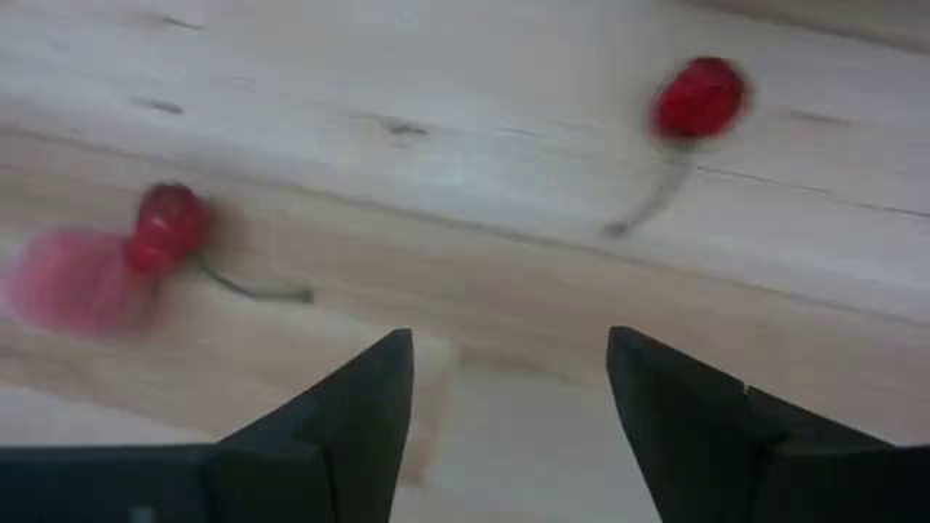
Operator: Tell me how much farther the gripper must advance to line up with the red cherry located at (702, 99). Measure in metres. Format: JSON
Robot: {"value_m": 0.039}
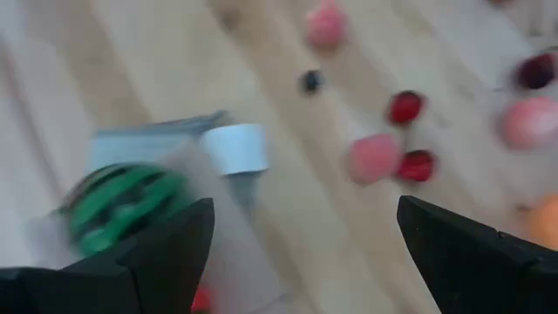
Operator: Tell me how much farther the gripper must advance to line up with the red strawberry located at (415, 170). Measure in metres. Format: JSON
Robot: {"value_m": 0.068}
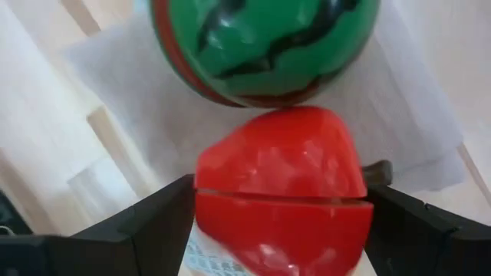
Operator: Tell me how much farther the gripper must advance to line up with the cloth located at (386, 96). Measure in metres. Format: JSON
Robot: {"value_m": 0.020}
